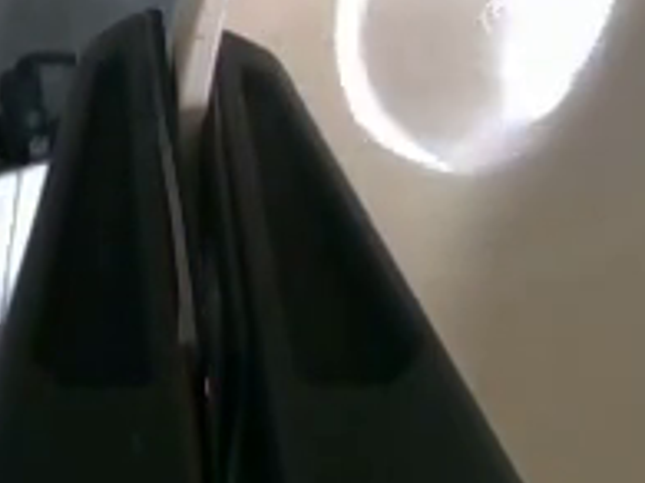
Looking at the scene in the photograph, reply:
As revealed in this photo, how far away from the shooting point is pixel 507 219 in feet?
0.587

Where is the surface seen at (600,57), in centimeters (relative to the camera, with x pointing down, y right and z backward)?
(-2.9, 4.2, -17.7)

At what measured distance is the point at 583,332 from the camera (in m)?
0.179

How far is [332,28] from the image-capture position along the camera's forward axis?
157 millimetres

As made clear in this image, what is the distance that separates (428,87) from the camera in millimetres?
169

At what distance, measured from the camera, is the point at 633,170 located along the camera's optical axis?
18.1 centimetres

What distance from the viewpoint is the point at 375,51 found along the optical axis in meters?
0.162

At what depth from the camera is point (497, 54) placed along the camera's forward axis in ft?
0.561

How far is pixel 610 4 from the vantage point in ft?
0.570

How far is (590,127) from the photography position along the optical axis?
0.180m
